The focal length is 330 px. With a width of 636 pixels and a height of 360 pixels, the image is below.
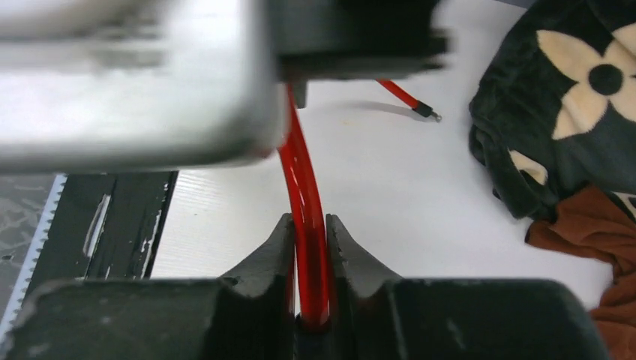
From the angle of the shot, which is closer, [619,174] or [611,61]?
[611,61]

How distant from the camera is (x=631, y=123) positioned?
0.35 metres

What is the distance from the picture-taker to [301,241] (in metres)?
0.13

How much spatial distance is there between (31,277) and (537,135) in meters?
0.62

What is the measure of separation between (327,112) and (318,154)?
0.209ft

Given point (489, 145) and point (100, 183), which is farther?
point (489, 145)

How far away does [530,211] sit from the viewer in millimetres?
425

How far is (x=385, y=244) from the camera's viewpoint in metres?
0.42

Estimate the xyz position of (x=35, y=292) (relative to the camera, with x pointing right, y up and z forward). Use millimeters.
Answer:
(-305, -121, 350)

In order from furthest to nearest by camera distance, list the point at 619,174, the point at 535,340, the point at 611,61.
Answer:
the point at 619,174 > the point at 611,61 > the point at 535,340

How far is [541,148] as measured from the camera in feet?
1.36

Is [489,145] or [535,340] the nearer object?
[535,340]

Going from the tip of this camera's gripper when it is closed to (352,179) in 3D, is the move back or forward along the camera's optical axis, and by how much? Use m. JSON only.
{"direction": "forward", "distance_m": 0.287}

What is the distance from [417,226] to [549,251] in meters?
0.20

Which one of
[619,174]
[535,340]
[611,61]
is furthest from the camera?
[619,174]

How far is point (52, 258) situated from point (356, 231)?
35.3 cm

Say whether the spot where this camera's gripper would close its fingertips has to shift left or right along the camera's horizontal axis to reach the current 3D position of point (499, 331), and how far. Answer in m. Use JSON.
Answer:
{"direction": "right", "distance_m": 0.019}

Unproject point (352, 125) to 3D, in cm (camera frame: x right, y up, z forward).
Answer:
(5.1, 7.8, 45.5)

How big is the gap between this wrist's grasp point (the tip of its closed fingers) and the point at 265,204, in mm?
271

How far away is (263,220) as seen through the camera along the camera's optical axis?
408 mm

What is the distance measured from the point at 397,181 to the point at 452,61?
0.729 ft

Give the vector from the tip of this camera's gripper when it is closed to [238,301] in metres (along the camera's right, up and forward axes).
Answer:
(-0.009, 0.001, -0.107)

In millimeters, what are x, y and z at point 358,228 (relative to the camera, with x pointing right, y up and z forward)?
(55, -61, 422)

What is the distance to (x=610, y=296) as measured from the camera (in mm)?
440

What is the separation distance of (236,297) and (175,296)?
0.033 feet

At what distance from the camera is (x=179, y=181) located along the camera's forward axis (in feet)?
1.33

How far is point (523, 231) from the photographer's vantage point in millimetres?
455
